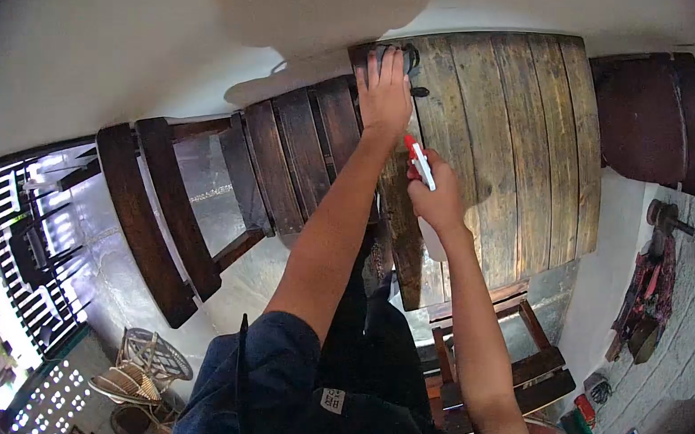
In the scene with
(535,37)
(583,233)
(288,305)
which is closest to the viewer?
(288,305)

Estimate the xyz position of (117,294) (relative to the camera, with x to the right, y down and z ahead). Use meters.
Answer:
(-2.047, 0.702, 1.713)

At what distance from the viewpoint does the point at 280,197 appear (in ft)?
2.863

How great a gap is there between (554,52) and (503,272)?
55.5 centimetres

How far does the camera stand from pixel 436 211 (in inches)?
13.21

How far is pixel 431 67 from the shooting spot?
0.452 m

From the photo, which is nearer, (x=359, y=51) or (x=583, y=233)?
(x=359, y=51)

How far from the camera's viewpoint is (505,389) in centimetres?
25.2

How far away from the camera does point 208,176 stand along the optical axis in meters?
1.263

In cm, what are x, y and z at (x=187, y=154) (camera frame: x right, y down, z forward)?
(-82.4, -31.3, 120.7)

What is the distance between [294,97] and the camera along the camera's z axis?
0.754 meters

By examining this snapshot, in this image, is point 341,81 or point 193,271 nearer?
point 193,271

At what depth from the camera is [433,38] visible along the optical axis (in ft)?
1.416

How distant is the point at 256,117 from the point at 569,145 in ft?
2.903

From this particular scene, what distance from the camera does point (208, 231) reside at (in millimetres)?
1361

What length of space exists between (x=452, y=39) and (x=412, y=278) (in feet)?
1.703

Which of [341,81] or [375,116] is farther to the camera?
[341,81]

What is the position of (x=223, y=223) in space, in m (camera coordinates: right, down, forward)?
(-0.654, 0.035, 1.347)

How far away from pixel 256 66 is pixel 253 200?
500mm

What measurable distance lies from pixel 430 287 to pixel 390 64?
0.486 m

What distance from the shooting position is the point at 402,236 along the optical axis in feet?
1.864

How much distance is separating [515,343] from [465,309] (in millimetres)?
1801

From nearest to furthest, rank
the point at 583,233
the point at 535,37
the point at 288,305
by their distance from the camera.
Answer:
1. the point at 288,305
2. the point at 535,37
3. the point at 583,233
